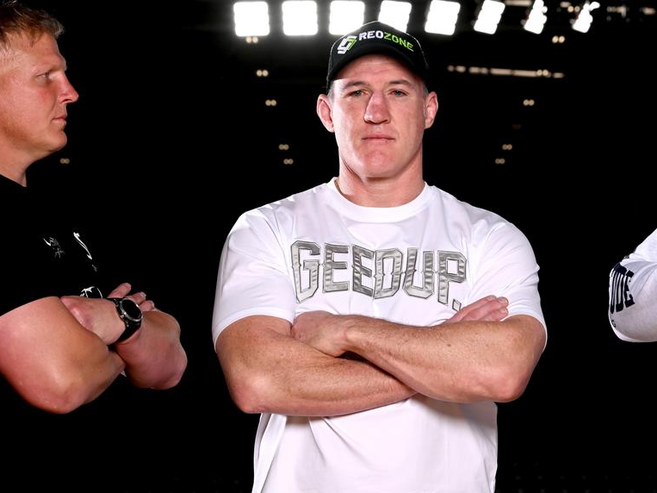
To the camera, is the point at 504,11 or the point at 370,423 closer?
the point at 370,423

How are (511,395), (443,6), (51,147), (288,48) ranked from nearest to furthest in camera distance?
(511,395)
(51,147)
(443,6)
(288,48)

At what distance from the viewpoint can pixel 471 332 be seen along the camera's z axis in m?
2.04

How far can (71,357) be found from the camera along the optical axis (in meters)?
2.03

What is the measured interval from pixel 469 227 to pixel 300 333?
1.68ft

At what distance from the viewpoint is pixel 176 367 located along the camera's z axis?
2.49 meters

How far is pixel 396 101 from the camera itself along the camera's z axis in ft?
7.74

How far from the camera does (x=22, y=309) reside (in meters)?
2.02

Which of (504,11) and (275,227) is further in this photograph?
(504,11)

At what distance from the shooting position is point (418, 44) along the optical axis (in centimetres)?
248

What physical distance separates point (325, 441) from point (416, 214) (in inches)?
24.1

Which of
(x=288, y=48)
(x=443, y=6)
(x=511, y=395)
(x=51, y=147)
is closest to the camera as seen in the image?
(x=511, y=395)

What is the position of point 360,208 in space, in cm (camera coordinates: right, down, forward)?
(8, -9, 234)

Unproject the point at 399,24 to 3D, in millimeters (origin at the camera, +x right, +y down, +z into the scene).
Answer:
(600, -1859, 7971)

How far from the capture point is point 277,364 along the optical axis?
2061mm

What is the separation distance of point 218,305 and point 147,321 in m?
0.22

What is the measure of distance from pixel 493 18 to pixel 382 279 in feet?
21.0

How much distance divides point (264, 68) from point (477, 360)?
12.3 meters

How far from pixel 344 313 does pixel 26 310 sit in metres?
0.68

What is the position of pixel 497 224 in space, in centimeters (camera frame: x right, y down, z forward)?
(41, -5, 232)

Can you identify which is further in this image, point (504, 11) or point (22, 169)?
point (504, 11)

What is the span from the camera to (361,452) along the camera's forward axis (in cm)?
205

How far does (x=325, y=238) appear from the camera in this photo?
228cm
